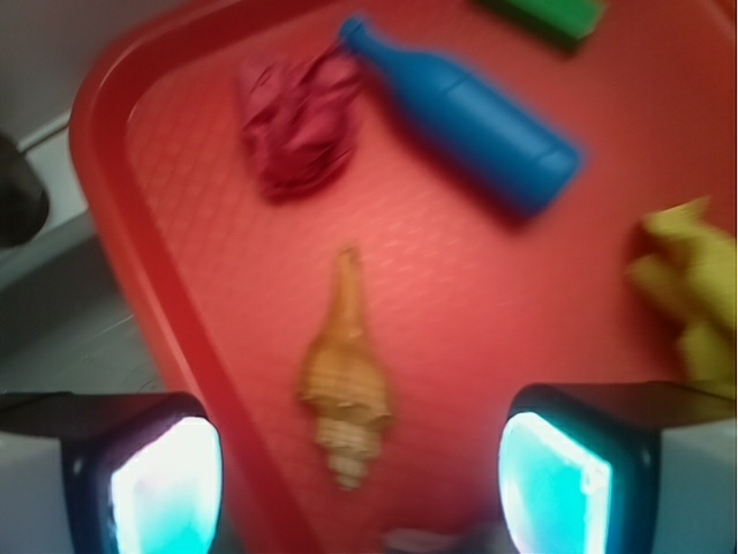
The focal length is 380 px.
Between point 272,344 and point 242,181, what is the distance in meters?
0.071

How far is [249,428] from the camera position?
0.145m

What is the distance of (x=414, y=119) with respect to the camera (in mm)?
152

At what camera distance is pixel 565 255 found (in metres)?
0.161

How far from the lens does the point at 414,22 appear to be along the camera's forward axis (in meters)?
0.180

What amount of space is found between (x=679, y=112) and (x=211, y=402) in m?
0.257

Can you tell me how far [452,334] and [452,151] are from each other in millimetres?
73

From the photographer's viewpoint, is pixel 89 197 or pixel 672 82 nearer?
pixel 89 197

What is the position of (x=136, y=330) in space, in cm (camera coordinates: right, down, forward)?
(-9.0, 2.0, 15.7)

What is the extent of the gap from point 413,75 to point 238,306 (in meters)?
0.115

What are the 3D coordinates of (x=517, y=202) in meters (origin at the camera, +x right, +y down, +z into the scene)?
(0.065, -0.031, 0.146)

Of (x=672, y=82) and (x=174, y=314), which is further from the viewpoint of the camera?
(x=672, y=82)

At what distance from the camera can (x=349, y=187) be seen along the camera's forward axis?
0.164 meters

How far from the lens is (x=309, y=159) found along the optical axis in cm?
14.1

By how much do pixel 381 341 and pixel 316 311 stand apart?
2.9cm

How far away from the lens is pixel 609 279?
0.159 m

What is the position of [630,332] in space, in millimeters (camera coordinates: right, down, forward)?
(119, 21, 155)

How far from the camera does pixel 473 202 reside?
16.4 cm

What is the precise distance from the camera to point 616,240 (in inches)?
6.39
